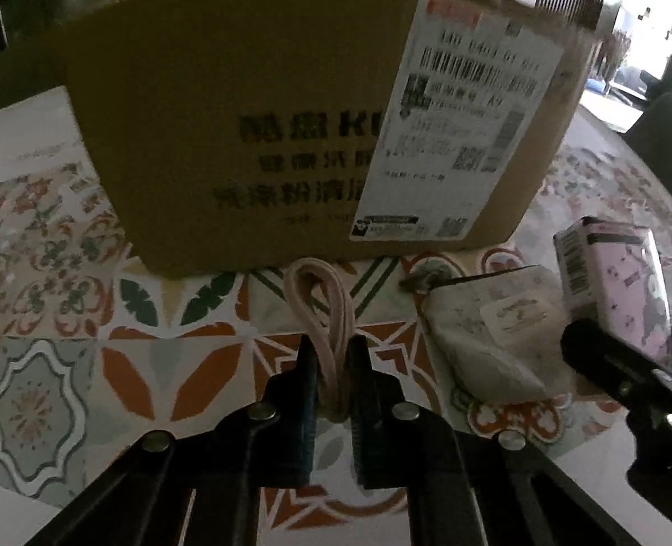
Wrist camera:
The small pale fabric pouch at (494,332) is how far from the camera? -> 16.6 centimetres
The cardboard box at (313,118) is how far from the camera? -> 12.0 centimetres
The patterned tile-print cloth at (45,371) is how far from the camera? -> 14.2 centimetres
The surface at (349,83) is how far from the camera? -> 11.1 centimetres
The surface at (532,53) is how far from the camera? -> 10.4 centimetres
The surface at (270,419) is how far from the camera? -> 7.4 centimetres
